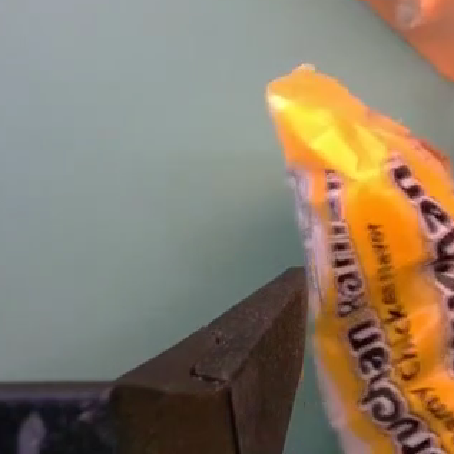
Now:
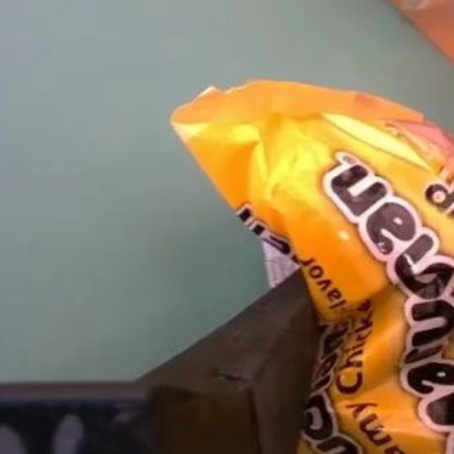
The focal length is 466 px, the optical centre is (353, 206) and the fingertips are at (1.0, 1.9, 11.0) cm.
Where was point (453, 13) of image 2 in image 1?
[440, 31]
